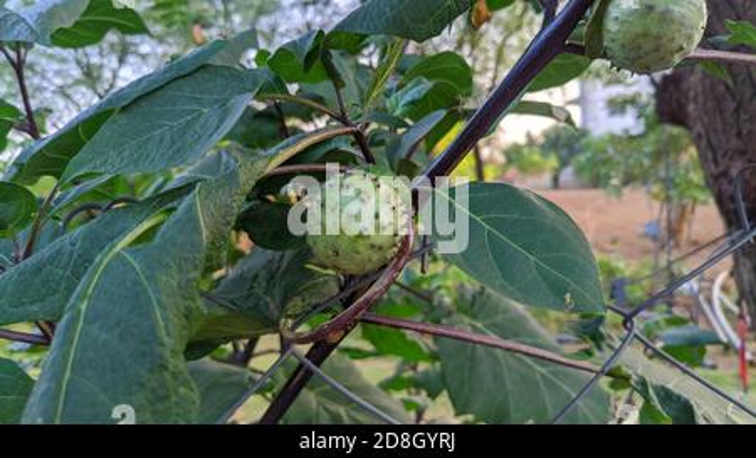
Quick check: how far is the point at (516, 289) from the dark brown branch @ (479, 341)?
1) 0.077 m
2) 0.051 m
1)
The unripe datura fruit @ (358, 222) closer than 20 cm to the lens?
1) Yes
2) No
2)
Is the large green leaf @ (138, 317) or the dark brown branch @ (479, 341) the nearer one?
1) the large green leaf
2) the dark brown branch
1)
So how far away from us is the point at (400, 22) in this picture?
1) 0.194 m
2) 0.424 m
2)
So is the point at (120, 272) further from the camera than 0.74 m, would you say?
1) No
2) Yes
1)
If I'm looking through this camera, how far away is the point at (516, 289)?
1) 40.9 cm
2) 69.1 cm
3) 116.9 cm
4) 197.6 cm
1)
